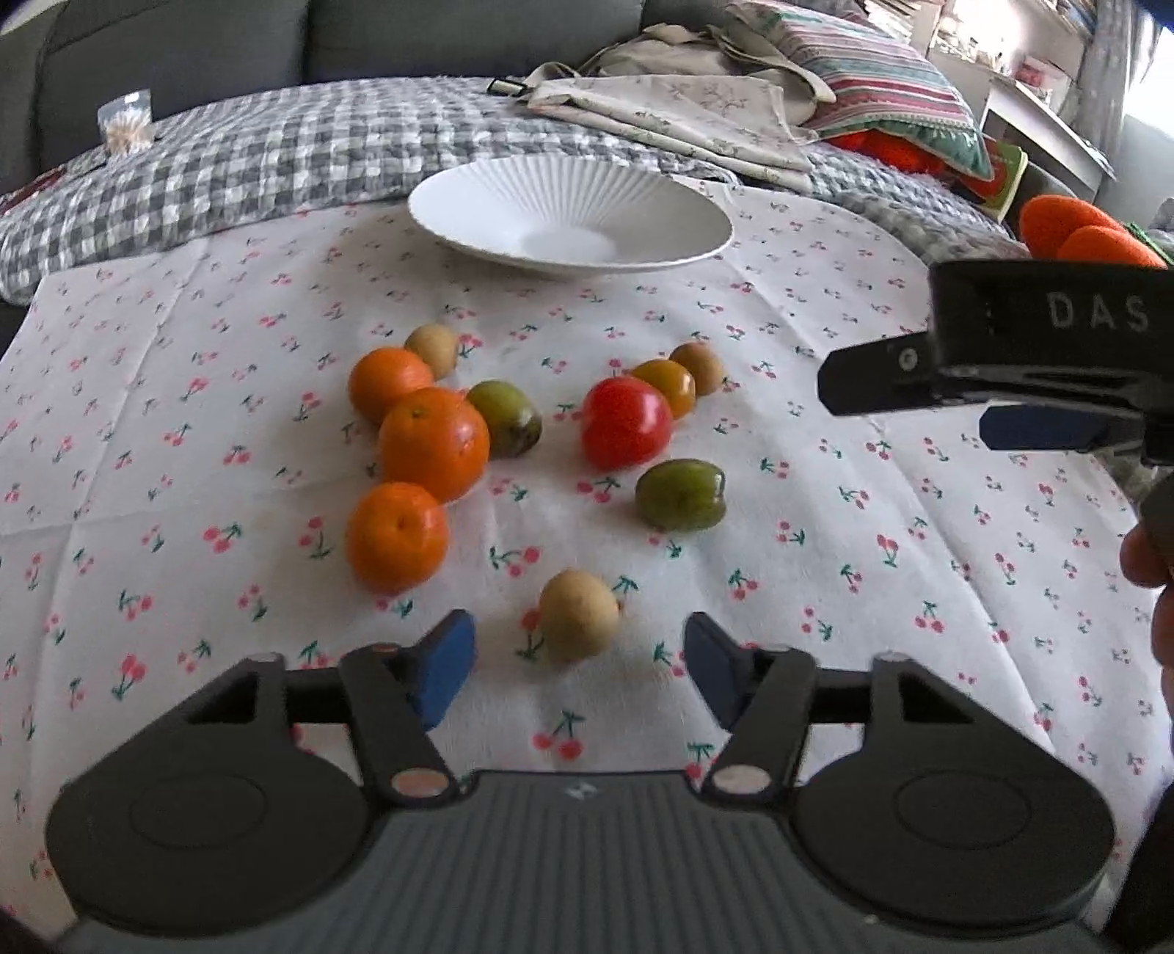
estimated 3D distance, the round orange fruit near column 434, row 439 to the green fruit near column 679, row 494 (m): 0.090
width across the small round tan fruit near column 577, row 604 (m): 0.026
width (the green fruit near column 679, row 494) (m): 0.033
